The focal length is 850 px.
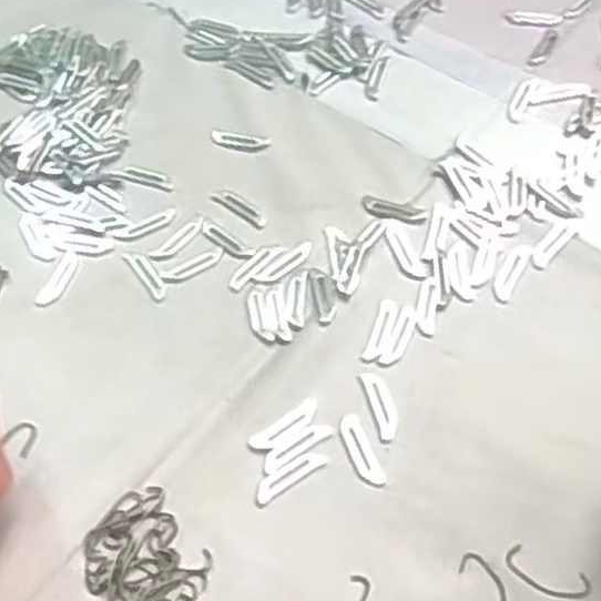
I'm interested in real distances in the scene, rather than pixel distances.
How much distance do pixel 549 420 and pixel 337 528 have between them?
0.128 metres

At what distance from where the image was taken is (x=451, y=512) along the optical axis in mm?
431

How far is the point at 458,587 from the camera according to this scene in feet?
1.350

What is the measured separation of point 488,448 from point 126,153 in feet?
0.984

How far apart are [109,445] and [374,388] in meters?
0.146

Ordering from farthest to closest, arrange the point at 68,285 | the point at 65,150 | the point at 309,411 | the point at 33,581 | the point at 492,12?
1. the point at 492,12
2. the point at 65,150
3. the point at 68,285
4. the point at 309,411
5. the point at 33,581

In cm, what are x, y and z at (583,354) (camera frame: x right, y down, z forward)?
(15.6, 3.0, 47.8)

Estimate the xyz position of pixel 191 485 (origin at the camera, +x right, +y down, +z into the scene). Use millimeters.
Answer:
(-57, 96, 440)

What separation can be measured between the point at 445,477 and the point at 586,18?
369mm

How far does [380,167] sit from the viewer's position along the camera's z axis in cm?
55.7

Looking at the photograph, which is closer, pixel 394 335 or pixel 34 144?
pixel 394 335

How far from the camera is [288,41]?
2.043 feet

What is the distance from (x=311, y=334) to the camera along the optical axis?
0.487 meters

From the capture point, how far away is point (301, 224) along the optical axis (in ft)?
1.744

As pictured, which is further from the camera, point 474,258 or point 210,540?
point 474,258

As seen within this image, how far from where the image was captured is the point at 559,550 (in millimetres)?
421

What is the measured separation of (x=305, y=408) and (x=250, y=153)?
191mm

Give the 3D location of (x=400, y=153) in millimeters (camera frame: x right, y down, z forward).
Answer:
(65, -96, 562)

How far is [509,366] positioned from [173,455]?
0.189m

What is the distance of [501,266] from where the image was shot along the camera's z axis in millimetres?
510

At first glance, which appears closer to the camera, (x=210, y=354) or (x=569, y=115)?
(x=210, y=354)

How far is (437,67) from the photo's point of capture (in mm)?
604

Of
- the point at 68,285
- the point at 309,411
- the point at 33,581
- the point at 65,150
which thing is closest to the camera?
the point at 33,581
